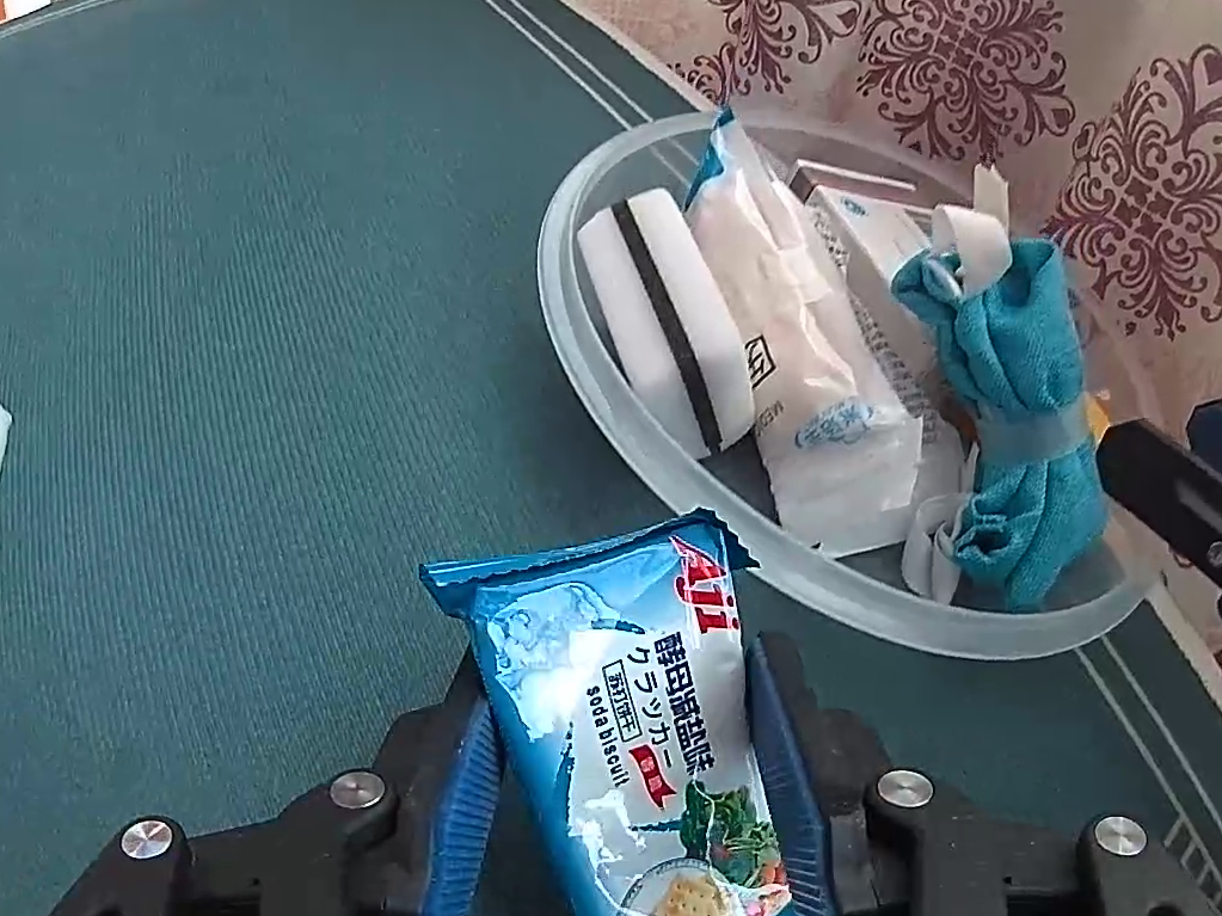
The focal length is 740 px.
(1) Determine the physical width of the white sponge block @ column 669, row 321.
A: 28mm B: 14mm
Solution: A: 28mm
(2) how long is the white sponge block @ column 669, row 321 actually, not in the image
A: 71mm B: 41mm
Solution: A: 71mm
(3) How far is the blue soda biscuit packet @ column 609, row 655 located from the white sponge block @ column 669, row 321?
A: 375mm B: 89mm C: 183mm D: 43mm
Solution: B: 89mm
